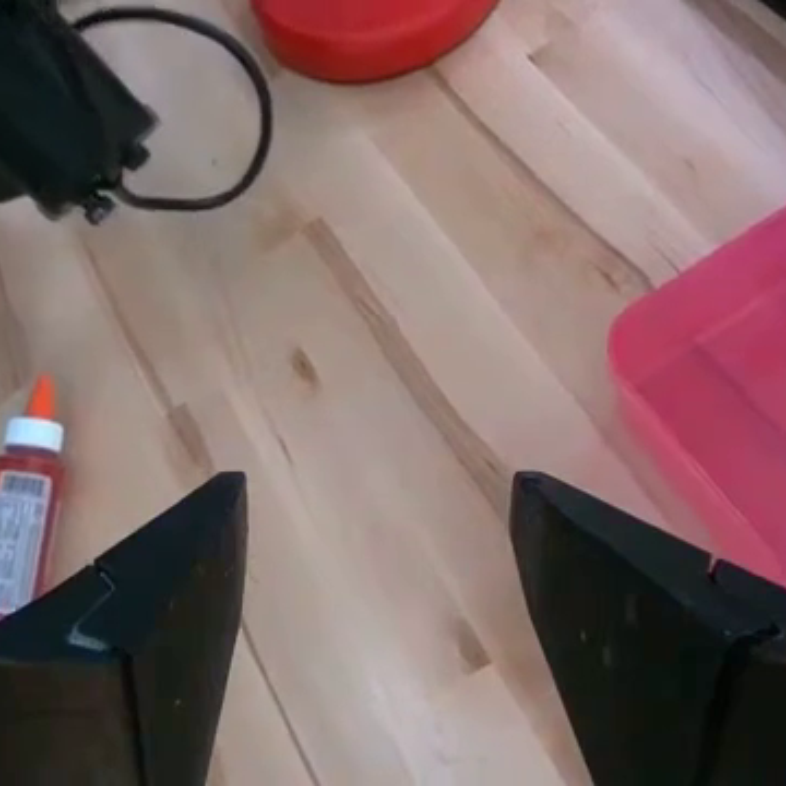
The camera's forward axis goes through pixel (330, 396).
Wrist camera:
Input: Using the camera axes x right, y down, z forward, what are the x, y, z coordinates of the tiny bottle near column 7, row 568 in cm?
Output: (-14.5, 8.1, 32.2)
